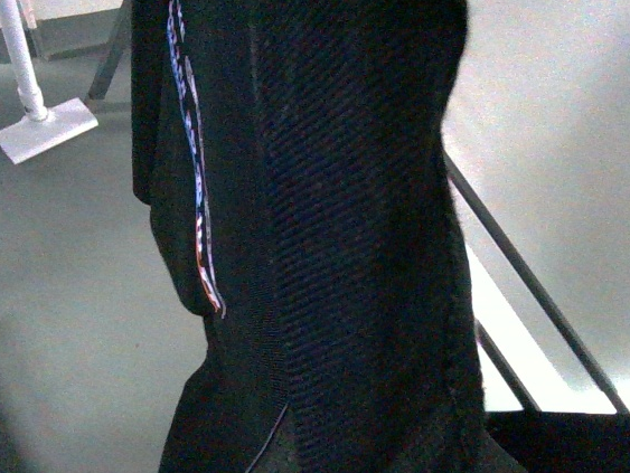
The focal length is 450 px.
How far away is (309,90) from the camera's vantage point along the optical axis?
0.198ft

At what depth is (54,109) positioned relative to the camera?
125.6 cm

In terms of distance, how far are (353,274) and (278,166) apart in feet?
0.06

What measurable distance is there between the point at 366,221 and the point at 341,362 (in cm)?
2.0

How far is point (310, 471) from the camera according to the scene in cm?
6.0

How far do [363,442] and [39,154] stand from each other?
4.556 feet

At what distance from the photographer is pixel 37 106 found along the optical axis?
117.7cm

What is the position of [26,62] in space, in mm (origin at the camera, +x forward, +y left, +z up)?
(1042, 679, 411)

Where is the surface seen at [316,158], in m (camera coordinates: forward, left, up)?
(0.061, 0.000, 0.011)

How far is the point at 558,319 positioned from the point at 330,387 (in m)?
0.90

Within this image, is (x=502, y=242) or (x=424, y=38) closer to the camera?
(x=424, y=38)

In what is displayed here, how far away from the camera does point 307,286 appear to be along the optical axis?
6.3 cm

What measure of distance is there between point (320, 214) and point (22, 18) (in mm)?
1462

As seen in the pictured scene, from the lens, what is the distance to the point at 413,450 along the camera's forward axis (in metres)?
0.06

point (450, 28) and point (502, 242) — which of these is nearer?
point (450, 28)

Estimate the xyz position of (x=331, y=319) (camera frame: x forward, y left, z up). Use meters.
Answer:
(0.062, -0.002, -0.012)

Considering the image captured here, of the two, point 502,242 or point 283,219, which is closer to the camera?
point 283,219

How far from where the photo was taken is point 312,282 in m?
0.06

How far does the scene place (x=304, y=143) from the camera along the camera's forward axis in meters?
0.06

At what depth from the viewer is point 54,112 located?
125.2cm

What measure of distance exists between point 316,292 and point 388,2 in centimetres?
3.9
